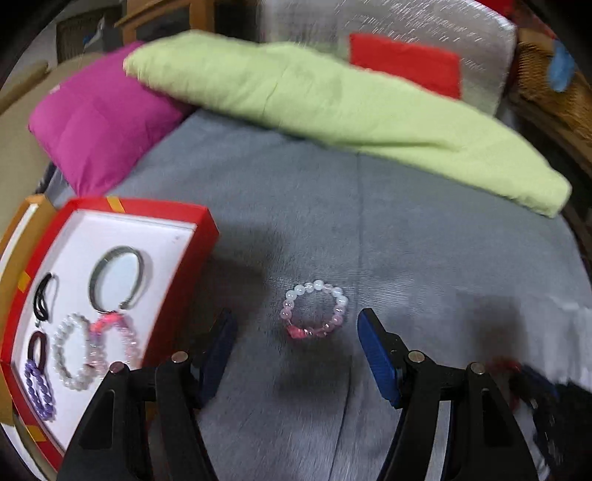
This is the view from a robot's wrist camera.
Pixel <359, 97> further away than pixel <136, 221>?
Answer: yep
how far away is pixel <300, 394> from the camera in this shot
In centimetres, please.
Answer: 11.7
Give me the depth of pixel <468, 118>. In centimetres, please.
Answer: 27.0
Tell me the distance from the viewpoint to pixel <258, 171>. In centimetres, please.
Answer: 24.1
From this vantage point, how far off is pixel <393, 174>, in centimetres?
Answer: 25.3
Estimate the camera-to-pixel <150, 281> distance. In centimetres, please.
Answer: 14.6
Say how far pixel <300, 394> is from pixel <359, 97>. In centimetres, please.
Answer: 34.1
